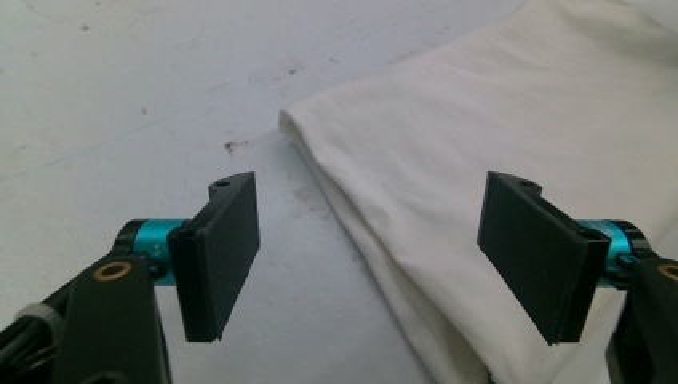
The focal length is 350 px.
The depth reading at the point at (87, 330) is 0.05 m.
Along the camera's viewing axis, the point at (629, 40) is 0.27 m out.
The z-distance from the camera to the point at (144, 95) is 0.21 m.
